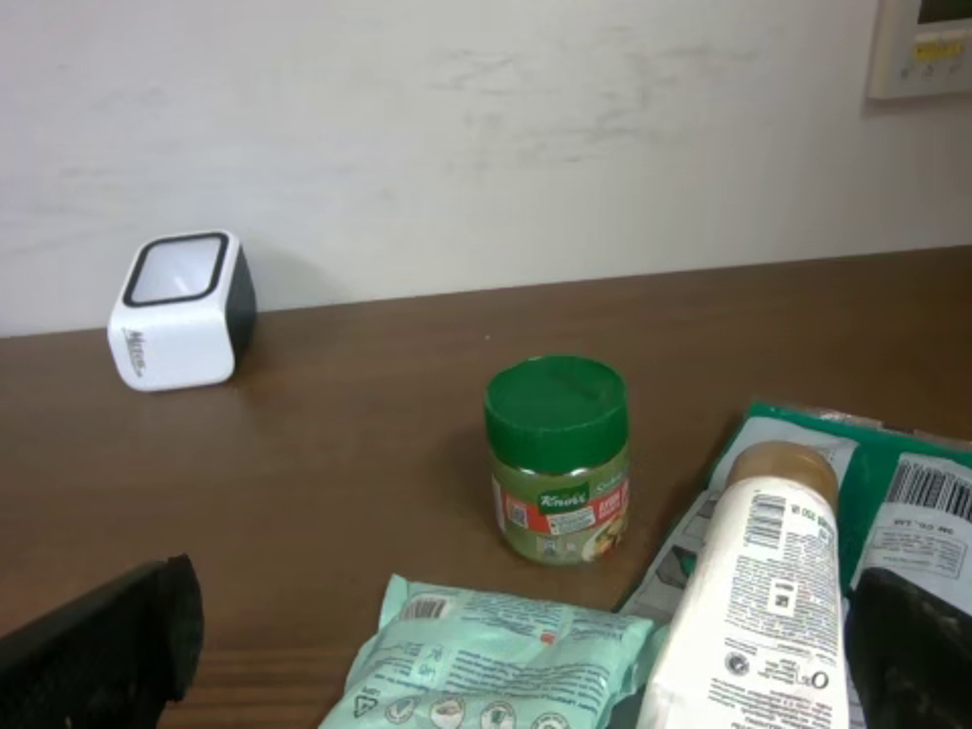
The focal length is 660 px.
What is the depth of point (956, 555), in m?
0.264
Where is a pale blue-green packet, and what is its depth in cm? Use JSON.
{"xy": [478, 659], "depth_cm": 24.2}
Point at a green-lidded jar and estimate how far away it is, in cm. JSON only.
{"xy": [555, 397], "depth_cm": 29.6}
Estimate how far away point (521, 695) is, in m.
0.221
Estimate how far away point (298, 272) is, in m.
0.618
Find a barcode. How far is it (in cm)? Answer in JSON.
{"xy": [928, 487], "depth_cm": 30.0}
